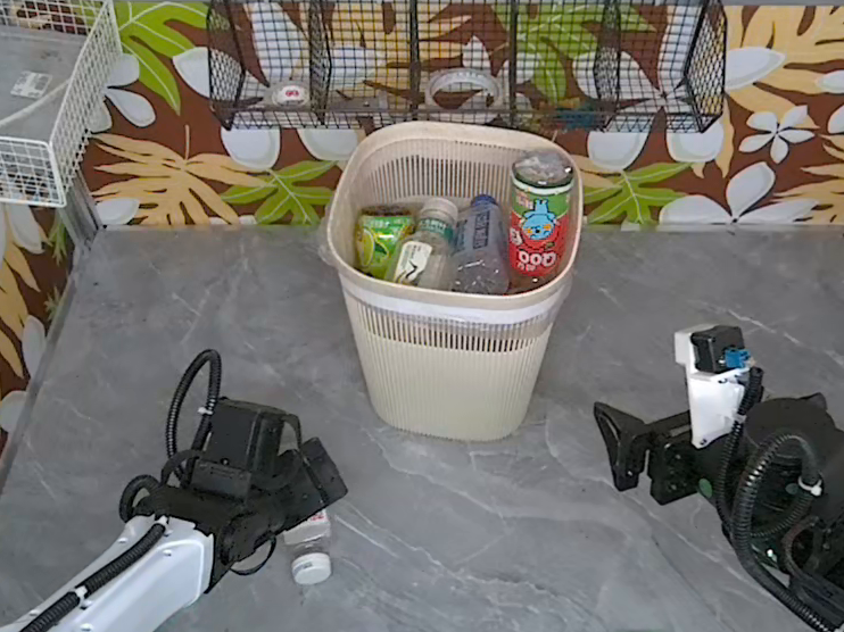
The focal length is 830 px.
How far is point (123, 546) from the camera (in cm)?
57.6
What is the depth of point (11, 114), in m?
0.83
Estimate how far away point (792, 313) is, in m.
1.14
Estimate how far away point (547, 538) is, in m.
0.93
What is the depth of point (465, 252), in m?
0.87
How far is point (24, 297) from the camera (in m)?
1.09
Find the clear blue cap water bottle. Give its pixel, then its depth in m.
(479, 259), 0.847 m
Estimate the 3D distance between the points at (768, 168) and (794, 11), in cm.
24.6
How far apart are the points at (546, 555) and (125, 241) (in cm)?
76.5
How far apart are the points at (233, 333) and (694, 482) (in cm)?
67.3
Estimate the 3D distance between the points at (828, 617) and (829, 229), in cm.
86.2
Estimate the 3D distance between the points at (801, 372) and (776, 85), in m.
0.37
